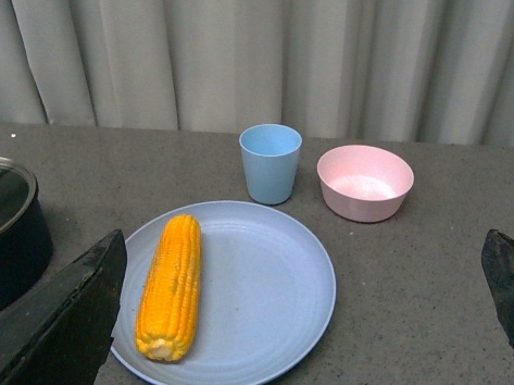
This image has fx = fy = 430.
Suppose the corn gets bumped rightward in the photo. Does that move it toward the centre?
yes

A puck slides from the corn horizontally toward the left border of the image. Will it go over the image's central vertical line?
no

